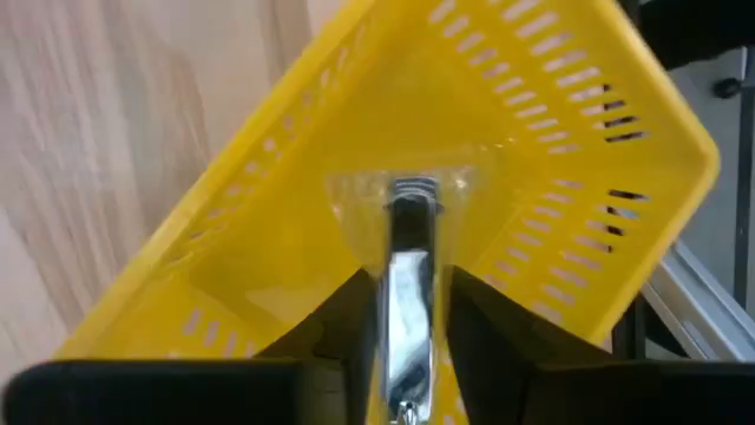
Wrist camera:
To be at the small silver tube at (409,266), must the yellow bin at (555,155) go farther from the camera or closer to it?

Closer.

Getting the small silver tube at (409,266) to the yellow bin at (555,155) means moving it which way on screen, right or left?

Right.

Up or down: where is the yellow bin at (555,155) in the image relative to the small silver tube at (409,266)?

Up.

